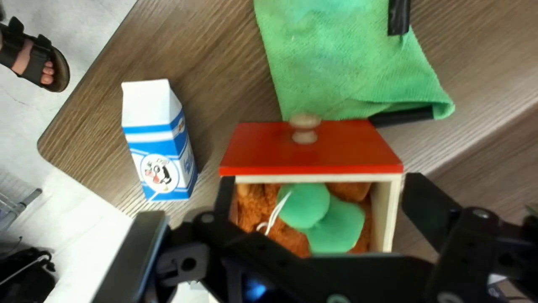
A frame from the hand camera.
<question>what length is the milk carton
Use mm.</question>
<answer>104 mm</answer>
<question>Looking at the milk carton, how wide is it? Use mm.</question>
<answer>48 mm</answer>
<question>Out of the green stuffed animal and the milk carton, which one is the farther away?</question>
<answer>the milk carton</answer>
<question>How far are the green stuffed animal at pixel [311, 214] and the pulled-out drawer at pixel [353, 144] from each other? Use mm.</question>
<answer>57 mm</answer>
